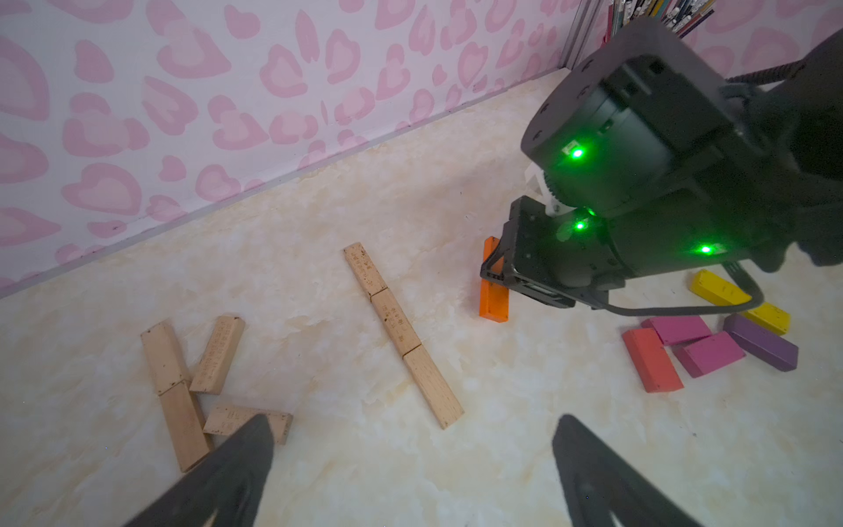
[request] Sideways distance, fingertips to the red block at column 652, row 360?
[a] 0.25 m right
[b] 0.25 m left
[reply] a
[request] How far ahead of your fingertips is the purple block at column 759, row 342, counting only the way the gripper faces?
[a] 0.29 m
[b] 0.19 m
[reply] b
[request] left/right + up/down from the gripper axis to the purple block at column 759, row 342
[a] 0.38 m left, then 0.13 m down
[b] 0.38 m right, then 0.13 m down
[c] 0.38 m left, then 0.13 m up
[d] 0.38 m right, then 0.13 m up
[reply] b
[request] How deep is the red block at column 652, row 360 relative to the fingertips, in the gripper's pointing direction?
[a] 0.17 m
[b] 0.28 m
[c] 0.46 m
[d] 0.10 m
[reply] a
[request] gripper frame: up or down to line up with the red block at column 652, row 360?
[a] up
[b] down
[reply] b
